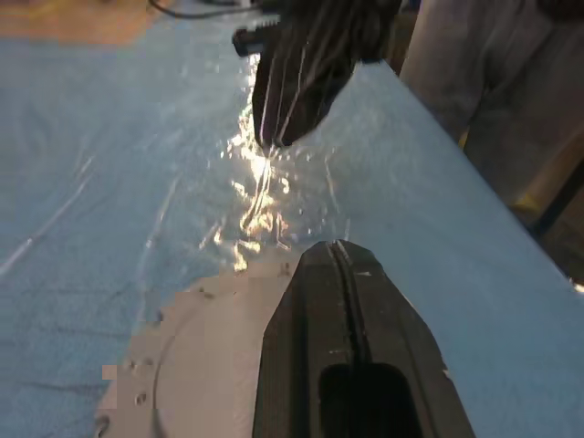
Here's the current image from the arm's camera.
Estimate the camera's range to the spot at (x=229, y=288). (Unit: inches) 6.7 inches.
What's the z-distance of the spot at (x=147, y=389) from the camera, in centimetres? 12.5 centimetres.
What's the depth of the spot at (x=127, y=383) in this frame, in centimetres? 13.0 centimetres.
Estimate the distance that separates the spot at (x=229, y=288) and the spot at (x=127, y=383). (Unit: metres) 0.057 metres.
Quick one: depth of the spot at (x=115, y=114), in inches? 11.9 inches.
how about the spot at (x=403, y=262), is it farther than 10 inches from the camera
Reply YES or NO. NO.
